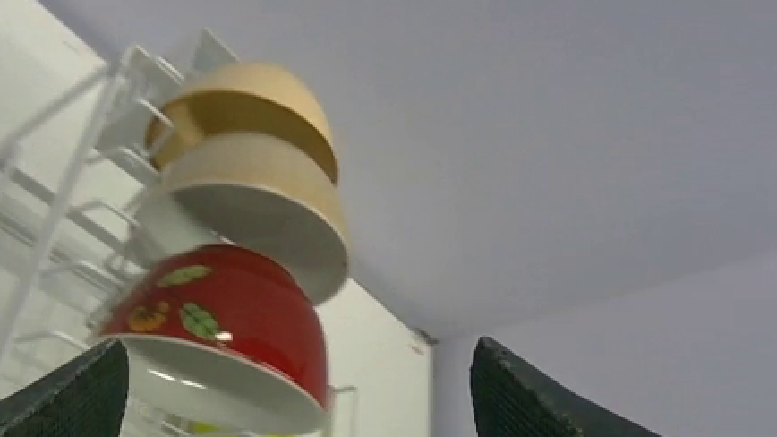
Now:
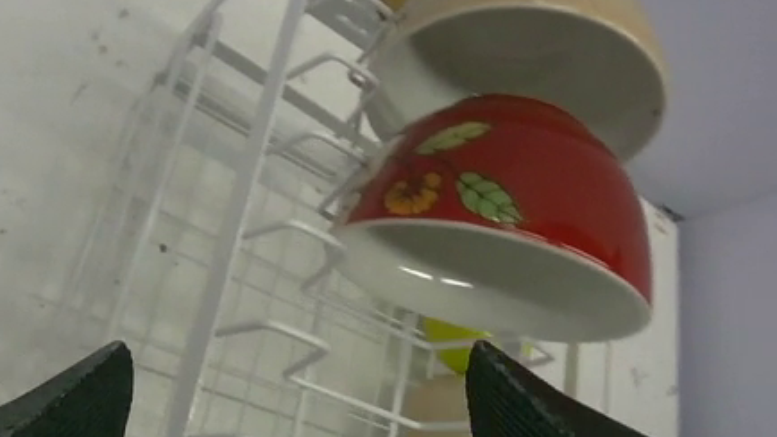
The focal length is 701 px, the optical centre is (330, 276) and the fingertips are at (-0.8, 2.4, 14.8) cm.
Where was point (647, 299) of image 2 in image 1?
[322, 405]
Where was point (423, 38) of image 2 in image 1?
[181, 194]
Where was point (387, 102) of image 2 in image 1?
[150, 239]
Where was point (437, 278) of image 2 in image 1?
[179, 380]
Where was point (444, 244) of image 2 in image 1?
[174, 355]
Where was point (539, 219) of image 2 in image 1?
[241, 340]
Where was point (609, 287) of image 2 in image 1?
[294, 394]
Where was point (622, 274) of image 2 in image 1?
[302, 385]
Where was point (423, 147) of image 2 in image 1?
[161, 281]
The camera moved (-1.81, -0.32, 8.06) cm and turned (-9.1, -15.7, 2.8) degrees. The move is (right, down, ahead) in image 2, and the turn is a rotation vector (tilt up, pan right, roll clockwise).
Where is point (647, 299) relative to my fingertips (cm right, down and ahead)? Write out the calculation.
Match in image 1: (322, 405)
Lens distortion: small
Without the rotation = (322, 405) rotated by (9.1, 15.7, -2.8) degrees = (521, 290)
Disparity in x = 521 - 647 = -126 px
Pixels from centre = 521 - 330 = 191 px
Depth = (focal length * move right - pixels from centre * move ahead) / disparity = (701 * (-1.81) - 191 * 8.06) / (-126) = (-1268.81 - 1539.46) / (-126) = -2808.27 / (-126) = 22.3 cm
Right of the camera = (x - centre x) * depth / focal length = (647 - 330) * 22.3 / 701 = 10.1 cm
Down from the camera = (y - centre y) * depth / focal length = (299 - 276) * 22.3 / 701 = 0.7 cm
From the fingertips = (right, down, depth) - fingertips = (10.1, 0.7, 22.3) - (-0.8, 2.4, 14.8) = (10.9, -1.7, 7.5) cm
Is that point where the fingertips would close? no
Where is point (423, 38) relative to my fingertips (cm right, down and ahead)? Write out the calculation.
Match in image 1: (181, 194)
Lens distortion: small
Without the rotation = (181, 194) rotated by (9.1, 15.7, -2.8) degrees = (367, 83)
Disparity in x = 367 - 423 = -56 px
Pixels from centre = 367 - 330 = 37 px
Depth = (focal length * move right - pixels from centre * move ahead) / disparity = (701 * (-1.81) - 37 * 8.06) / (-56) = (-1268.81 - 298.22) / (-56) = -1567.03 / (-56) = 28.0 cm
Right of the camera = (x - centre x) * depth / focal length = (423 - 330) * 28.0 / 701 = 3.7 cm
Down from the camera = (y - centre y) * depth / focal length = (38 - 276) * 28.0 / 701 = -9.5 cm
From the fingertips = (right, down, depth) - fingertips = (3.7, -9.5, 28.0) - (-0.8, 2.4, 14.8) = (4.5, -11.9, 13.2) cm
Is that point where the fingertips would close? no
